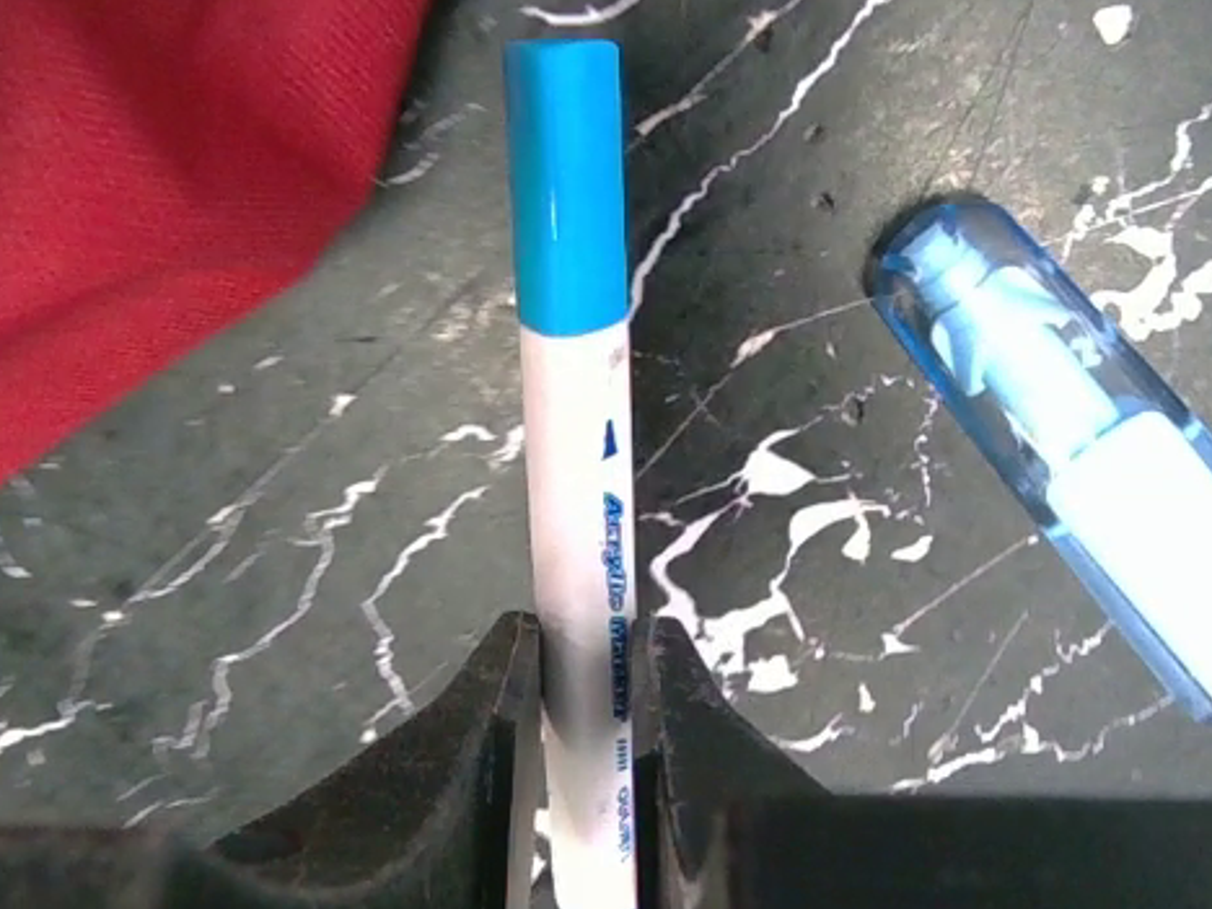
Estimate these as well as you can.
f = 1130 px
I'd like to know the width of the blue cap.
12 mm
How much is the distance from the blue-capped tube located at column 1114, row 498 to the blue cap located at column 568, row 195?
80 mm
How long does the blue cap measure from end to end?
30 mm
